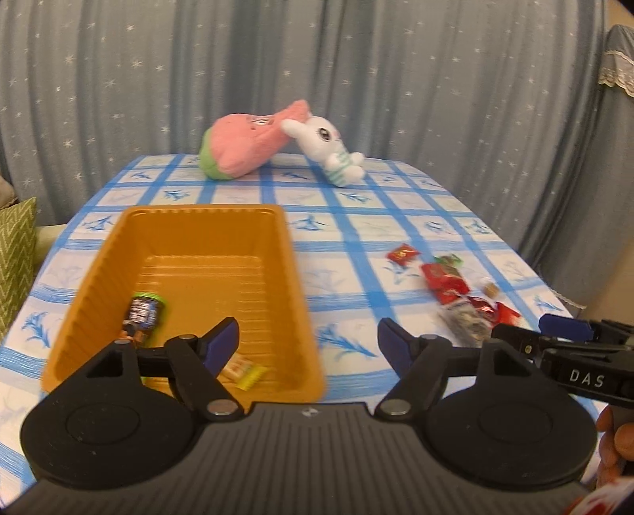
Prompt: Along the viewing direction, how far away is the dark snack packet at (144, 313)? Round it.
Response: 26 cm

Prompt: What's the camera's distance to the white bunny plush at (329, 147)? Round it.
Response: 55 cm

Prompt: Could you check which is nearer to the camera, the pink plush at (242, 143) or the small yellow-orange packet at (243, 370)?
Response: the small yellow-orange packet

